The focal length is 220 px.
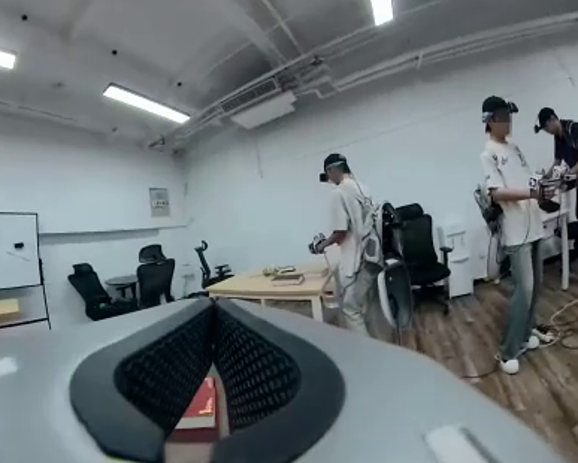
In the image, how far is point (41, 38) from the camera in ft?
2.563

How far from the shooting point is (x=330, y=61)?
2.847 m

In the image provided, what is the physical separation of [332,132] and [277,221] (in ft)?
5.328

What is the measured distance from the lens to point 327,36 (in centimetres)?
253.9

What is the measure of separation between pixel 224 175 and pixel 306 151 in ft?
5.175

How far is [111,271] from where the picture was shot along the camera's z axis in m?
2.753

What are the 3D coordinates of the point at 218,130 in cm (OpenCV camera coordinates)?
(-127.9, -193.2, 385.9)

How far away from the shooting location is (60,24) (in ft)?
2.687

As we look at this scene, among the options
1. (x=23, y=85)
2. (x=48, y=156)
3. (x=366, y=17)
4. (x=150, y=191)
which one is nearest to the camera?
(x=23, y=85)

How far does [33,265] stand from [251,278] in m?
2.626

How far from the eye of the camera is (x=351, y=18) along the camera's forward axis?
7.500 feet

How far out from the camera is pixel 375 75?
249.8 cm

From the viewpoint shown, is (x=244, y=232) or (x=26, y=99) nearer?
(x=26, y=99)

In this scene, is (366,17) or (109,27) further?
(366,17)

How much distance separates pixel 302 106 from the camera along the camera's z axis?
329.4cm

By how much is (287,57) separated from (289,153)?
4.768 feet

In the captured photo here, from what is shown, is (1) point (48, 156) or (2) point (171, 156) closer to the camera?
(1) point (48, 156)

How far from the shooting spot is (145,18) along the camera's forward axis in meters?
1.329

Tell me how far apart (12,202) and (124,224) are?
1.738m

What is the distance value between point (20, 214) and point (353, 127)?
459.1cm

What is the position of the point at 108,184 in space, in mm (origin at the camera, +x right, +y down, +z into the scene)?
(-2803, -669, 2708)

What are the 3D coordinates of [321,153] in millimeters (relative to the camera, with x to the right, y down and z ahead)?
(524, -1144, 3306)

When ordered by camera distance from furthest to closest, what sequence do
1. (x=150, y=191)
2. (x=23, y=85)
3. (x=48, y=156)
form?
(x=150, y=191)
(x=48, y=156)
(x=23, y=85)
